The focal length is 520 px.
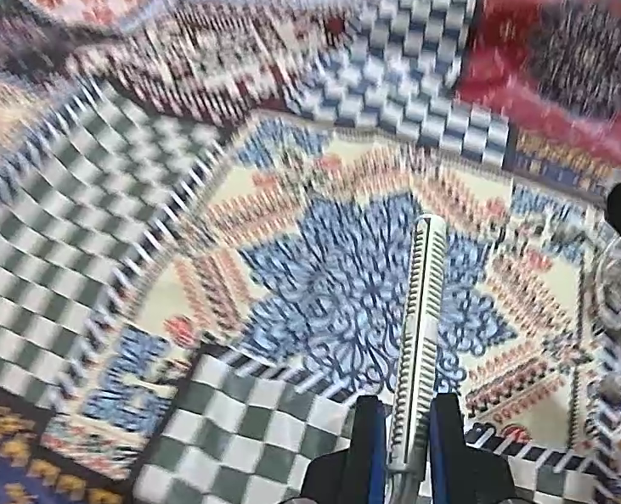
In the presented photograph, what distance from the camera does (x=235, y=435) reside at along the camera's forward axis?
0.208 meters

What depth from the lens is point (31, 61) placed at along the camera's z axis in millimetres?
390

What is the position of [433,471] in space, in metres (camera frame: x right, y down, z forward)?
(0.022, 0.042, 0.091)

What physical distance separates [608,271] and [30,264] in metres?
0.324

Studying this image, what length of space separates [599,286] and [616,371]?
0.055 meters

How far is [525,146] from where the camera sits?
0.336 meters

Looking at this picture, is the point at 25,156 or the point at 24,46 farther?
the point at 24,46

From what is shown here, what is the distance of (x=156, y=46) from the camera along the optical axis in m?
0.441

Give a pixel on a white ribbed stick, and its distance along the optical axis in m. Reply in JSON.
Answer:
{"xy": [420, 320], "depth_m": 0.139}

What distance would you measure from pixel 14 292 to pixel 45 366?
0.168 ft

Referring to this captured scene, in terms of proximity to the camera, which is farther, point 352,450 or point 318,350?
point 318,350

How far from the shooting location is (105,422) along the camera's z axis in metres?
0.211

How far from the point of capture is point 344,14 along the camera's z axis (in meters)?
0.433

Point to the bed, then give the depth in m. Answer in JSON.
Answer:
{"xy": [87, 210], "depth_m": 0.290}

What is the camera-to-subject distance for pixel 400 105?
354mm

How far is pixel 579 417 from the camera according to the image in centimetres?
21.5

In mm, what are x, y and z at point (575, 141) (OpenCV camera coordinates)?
(209, -93, 375)

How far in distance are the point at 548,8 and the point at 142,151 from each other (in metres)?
0.343

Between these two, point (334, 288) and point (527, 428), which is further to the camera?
point (334, 288)
